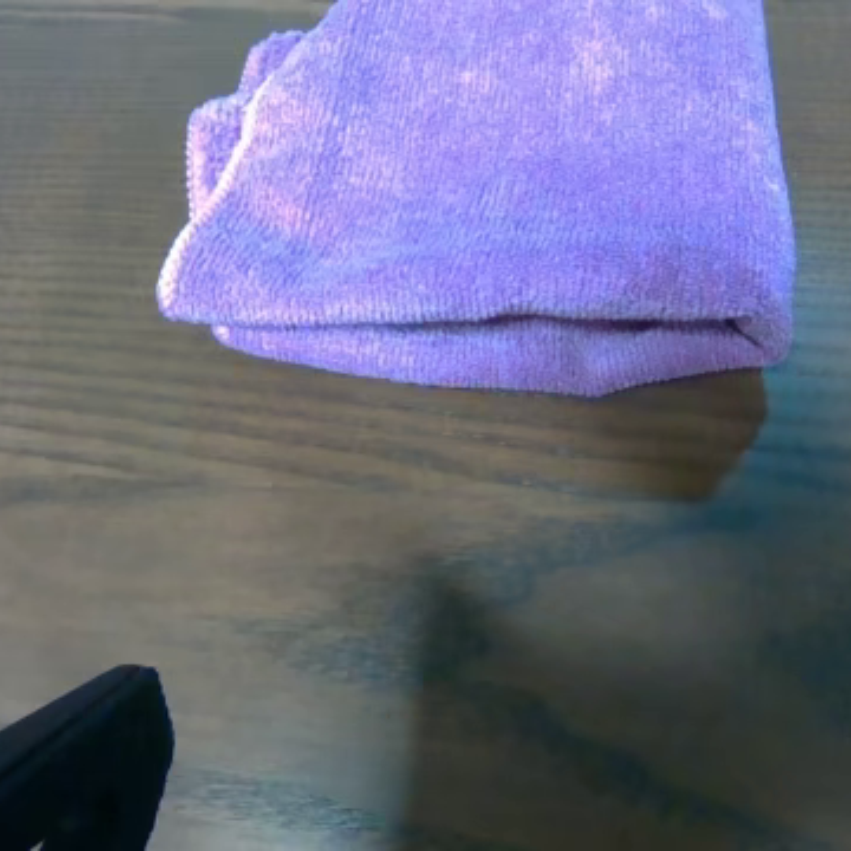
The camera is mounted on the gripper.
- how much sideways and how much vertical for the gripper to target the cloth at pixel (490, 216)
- Left by 3mm and up by 37mm
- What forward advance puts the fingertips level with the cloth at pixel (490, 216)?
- Around 115mm
